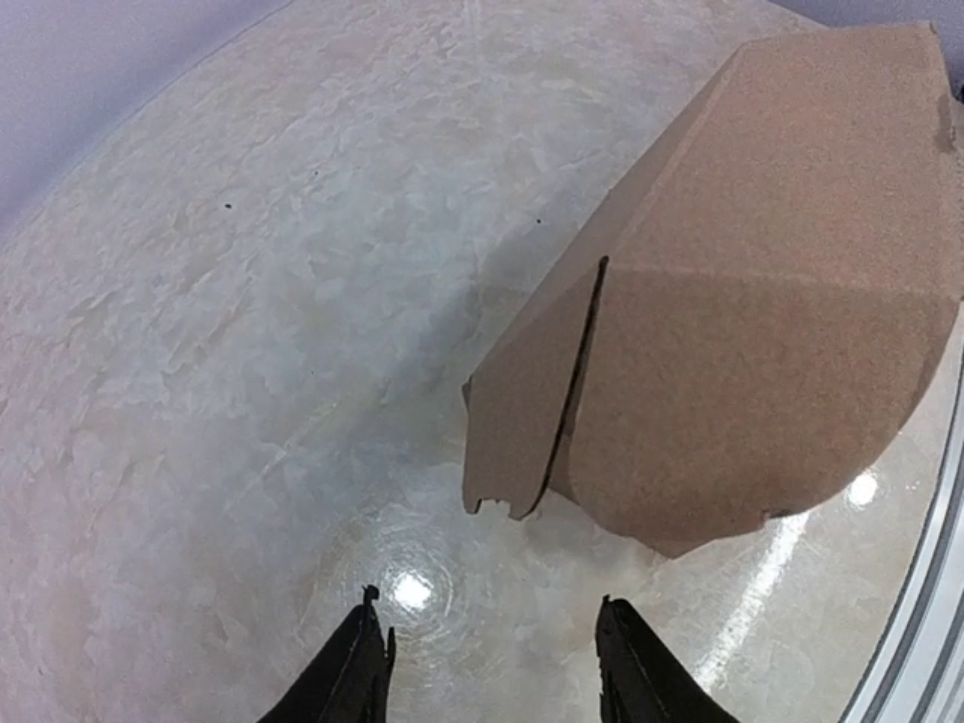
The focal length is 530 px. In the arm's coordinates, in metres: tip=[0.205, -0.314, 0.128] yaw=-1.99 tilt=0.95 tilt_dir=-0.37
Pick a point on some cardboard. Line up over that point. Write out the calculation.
Cardboard: pixel (731, 339)
Spot straight below the gripper: (512, 626)
Offset right in the picture ≈ 0.037 m
Offset up in the picture ≈ 0.034 m
Picture right, in the arm's axes = (cos(yaw), sin(yaw)) = (cos(-1.99), sin(-1.99)) = (-0.407, -0.913)
Picture up, in the arm's axes = (-sin(yaw), cos(yaw)) = (0.913, -0.407)
Move = offset right × picture right + offset up × picture up = 0.037 × (-0.407, -0.913) + 0.034 × (0.913, -0.407) = (0.016, -0.048) m
Goal = tip + move = (0.205, -0.314) + (0.016, -0.048) = (0.221, -0.362) m
Distance to move = √(0.016² + (-0.048)²) = 0.051 m
Already lined up (within 0.02 m)? 0.051 ≥ 0.02, so no
